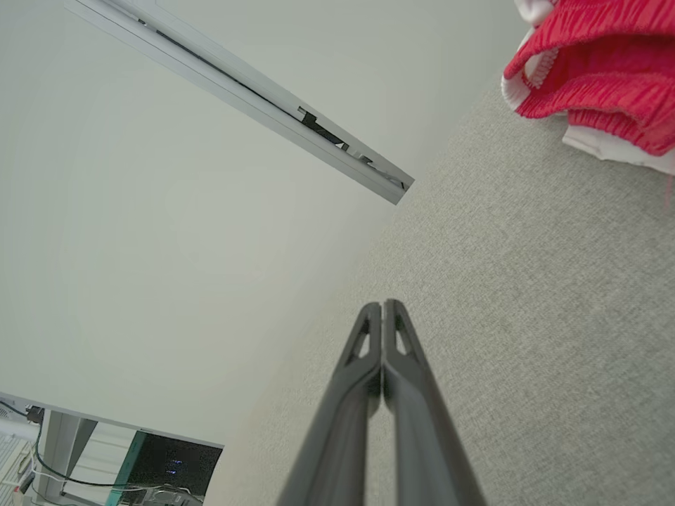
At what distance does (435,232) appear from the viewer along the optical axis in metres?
0.282

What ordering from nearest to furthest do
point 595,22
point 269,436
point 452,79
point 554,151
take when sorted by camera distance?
point 595,22
point 554,151
point 269,436
point 452,79

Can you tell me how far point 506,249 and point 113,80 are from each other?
0.676 meters

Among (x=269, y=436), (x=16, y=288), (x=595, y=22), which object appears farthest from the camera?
(x=16, y=288)

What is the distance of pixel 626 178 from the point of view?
15.0 centimetres

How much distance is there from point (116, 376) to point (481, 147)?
1052mm

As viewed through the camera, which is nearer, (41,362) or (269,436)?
(269,436)

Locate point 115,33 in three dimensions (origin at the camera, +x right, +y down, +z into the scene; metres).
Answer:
(-0.336, -0.334, 0.580)

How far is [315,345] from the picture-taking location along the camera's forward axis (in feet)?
1.358

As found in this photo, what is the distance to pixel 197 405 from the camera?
1.026m

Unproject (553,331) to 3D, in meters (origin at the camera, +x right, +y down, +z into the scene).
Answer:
(0.099, 0.036, 0.148)

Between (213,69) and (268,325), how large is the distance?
551 mm

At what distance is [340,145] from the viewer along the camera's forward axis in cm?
68.0

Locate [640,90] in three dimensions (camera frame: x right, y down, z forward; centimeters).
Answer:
(10.0, -5.5, 10.6)

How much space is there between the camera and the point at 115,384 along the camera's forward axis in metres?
0.966

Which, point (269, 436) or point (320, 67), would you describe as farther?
point (320, 67)

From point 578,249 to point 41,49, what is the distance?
0.778 metres

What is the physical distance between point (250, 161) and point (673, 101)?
0.653 m

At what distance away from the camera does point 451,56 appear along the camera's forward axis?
0.591 metres

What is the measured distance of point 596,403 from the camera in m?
0.119

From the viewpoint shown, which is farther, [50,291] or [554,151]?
[50,291]

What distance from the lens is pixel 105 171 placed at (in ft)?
2.245

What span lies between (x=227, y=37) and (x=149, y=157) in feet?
0.818
